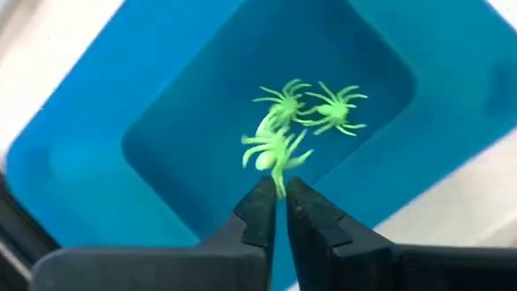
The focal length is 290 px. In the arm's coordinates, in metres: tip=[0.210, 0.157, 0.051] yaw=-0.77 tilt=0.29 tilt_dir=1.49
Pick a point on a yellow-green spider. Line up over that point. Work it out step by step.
Yellow-green spider: pixel (285, 109)
Spot straight below the gripper: (293, 161)
Error right in the image: about -0.004 m
Error up in the image: about 0.030 m
Image right, in the arm's axes = (cos(yaw), sin(yaw)) = (cos(-0.77), sin(-0.77)) = (0.718, -0.696)
Image up, in the arm's axes = (-sin(yaw), cos(yaw)) = (0.696, 0.718)
Move = error right * image right + error up * image up = -0.004 * (0.718, -0.696) + 0.030 * (0.696, 0.718) = (0.018, 0.024) m
Target = tip + move = (0.210, 0.157) + (0.018, 0.024) = (0.228, 0.181) m
Distance to move = sqrt(0.018^2 + 0.024^2) = 0.030 m
Lined up before the move (within 0.02 m)? 0.030 >= 0.02, so no
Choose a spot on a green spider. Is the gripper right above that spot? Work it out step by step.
Green spider: pixel (334, 109)
Spot straight below the gripper: (293, 161)
Error right in the image: about 0.023 m
Error up in the image: about 0.031 m
Image right, in the arm's axes = (cos(yaw), sin(yaw)) = (cos(-0.77), sin(-0.77)) = (0.718, -0.696)
Image up, in the arm's axes = (-sin(yaw), cos(yaw)) = (0.696, 0.718)
Move = error right * image right + error up * image up = 0.023 * (0.718, -0.696) + 0.031 * (0.696, 0.718) = (0.038, 0.006) m
Target = tip + move = (0.210, 0.157) + (0.038, 0.006) = (0.248, 0.163) m
Distance to move = sqrt(0.038^2 + 0.006^2) = 0.038 m
Lined up (within 0.02 m)? 0.038 >= 0.02, so no
